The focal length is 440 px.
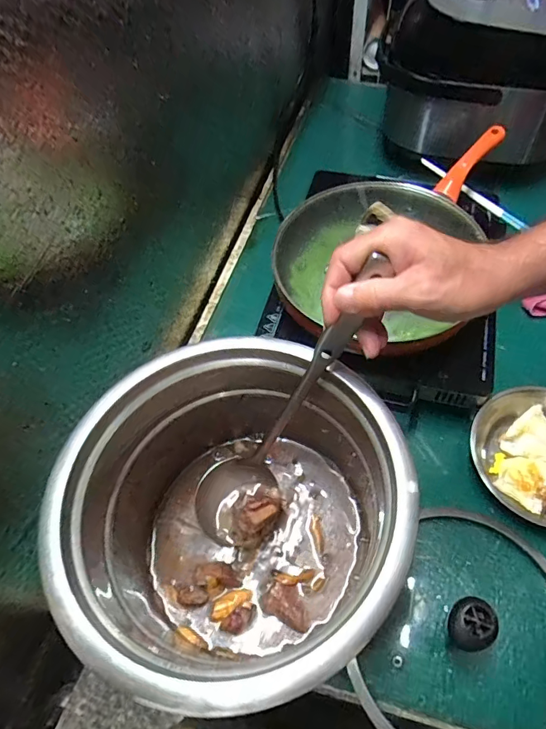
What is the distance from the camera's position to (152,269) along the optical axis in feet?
1.887

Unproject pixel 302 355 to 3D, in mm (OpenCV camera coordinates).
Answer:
(27, -6, 380)

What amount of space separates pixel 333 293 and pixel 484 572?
360mm

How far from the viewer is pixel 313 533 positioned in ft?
1.516

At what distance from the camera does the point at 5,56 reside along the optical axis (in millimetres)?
332

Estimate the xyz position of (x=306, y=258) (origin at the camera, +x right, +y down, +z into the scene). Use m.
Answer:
(0.050, -0.149, 0.631)

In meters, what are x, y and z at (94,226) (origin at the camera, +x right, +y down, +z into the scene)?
(-0.170, -0.132, 0.452)

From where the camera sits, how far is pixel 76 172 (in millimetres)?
417

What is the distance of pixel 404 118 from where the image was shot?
0.845 m

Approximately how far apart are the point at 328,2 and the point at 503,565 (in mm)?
1271

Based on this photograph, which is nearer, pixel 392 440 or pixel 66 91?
pixel 392 440

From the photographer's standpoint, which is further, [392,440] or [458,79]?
[458,79]

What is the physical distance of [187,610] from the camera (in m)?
0.432

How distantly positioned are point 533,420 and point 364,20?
1198mm

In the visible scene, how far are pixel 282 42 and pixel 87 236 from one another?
0.781 m

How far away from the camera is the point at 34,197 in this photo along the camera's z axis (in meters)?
0.374

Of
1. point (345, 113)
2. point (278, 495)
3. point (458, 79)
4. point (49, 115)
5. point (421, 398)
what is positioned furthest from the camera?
point (345, 113)

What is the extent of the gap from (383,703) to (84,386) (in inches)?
17.33

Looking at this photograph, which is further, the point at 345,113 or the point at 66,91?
the point at 345,113

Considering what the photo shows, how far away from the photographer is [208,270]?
75.2 cm

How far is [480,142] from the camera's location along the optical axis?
2.287 ft

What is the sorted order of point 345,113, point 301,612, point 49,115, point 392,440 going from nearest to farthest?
point 392,440
point 49,115
point 301,612
point 345,113

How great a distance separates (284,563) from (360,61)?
1.350 meters
